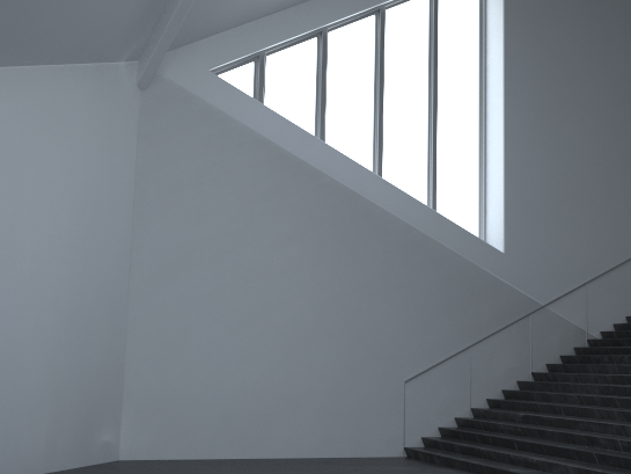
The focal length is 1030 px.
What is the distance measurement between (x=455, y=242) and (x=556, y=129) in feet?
11.9

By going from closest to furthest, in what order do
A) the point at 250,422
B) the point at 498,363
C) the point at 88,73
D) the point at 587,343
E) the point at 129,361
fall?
the point at 88,73 → the point at 129,361 → the point at 250,422 → the point at 498,363 → the point at 587,343

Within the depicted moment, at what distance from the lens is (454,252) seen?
18910 mm

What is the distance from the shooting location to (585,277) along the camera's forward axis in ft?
68.0

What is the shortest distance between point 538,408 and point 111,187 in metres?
7.94

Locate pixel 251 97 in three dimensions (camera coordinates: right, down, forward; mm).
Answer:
(-1048, -2284, 16766)

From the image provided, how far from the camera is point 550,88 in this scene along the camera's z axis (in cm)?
2071

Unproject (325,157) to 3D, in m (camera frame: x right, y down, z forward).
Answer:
(0.17, -1.36, 17.49)

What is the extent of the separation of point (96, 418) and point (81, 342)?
1.20 meters

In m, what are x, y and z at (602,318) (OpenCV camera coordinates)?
(5.69, 1.60, 20.91)

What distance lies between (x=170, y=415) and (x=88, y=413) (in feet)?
5.80

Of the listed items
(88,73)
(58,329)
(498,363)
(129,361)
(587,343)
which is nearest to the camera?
(58,329)

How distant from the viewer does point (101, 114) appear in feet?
47.0

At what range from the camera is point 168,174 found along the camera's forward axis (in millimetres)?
15791

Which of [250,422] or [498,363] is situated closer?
[250,422]

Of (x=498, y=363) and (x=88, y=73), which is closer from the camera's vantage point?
(x=88, y=73)

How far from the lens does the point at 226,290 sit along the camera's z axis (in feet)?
53.1

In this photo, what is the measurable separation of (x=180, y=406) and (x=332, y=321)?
311 cm

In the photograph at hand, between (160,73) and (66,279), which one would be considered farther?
(160,73)

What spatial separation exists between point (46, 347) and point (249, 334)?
4219 mm

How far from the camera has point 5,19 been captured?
11.2 metres

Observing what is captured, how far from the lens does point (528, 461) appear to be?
576 inches

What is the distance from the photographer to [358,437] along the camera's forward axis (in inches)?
683
